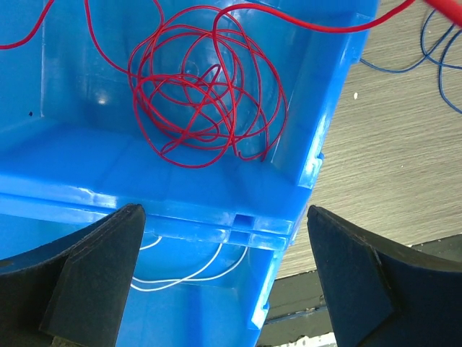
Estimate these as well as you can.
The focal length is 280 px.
**Question:** Check whether the blue plastic bin located at (221, 311) sits less than 10cm away from the jaw tips. Return a boolean.
**Answer:** False

